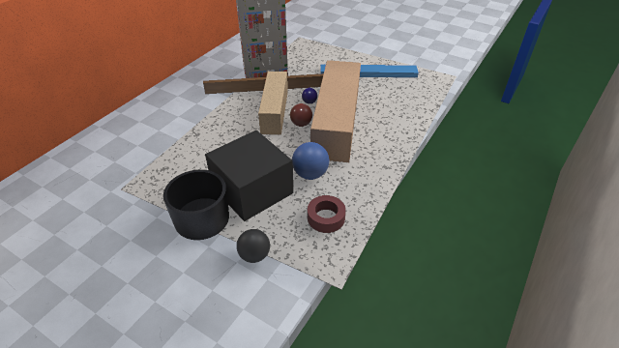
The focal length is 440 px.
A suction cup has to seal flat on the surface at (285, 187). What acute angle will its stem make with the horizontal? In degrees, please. 0°
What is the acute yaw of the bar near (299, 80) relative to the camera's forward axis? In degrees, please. 83°
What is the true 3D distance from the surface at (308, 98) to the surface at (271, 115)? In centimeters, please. 10.5cm
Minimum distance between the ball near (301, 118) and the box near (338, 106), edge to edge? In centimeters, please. 1.0cm
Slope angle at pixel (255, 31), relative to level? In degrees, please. 90°
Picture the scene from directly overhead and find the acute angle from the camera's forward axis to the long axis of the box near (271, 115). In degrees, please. 3°
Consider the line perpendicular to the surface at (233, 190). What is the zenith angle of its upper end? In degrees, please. 89°
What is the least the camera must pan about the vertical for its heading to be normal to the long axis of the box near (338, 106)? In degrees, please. 82°
